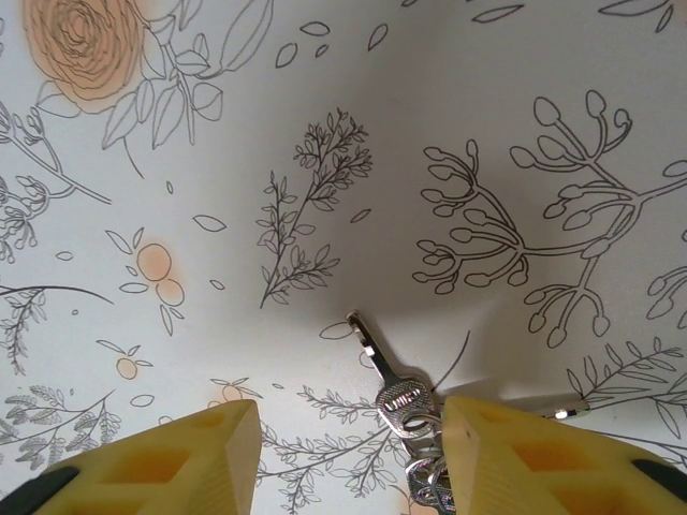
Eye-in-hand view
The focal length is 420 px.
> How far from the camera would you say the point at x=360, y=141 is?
It's about 9.6 centimeters away.
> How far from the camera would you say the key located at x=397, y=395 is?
It's about 11.0 centimeters away.
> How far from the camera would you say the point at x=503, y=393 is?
It's about 10.2 centimeters away.
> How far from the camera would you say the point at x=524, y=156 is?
It's about 8.7 centimeters away.
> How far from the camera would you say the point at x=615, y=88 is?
It's about 7.9 centimeters away.
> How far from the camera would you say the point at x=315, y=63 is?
It's about 9.4 centimeters away.
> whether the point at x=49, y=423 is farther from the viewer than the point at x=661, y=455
Yes
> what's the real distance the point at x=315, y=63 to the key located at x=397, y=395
The distance is about 8.4 centimeters.
